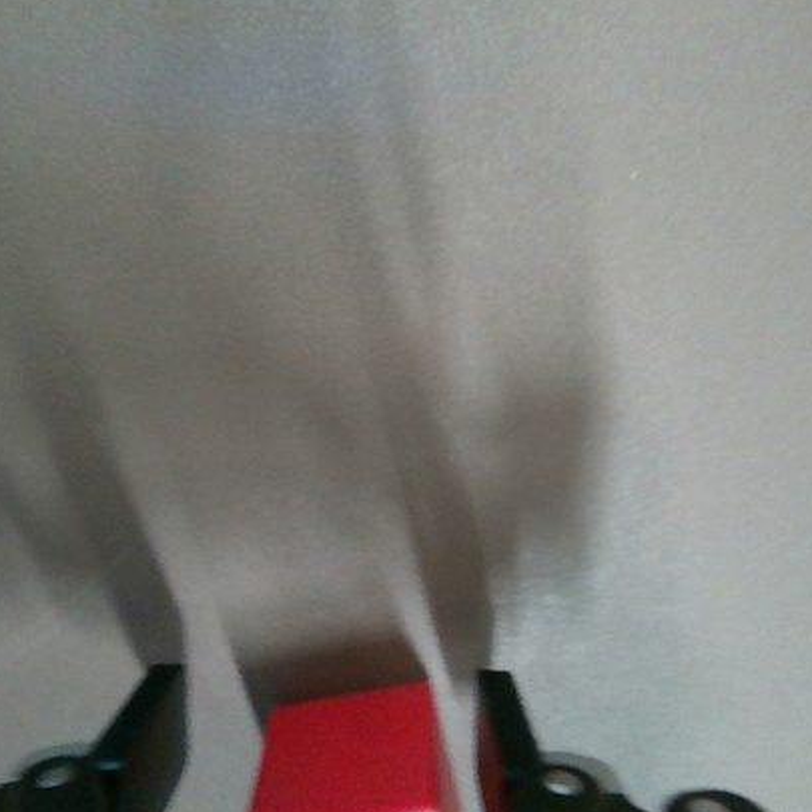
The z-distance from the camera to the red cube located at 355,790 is 13cm.
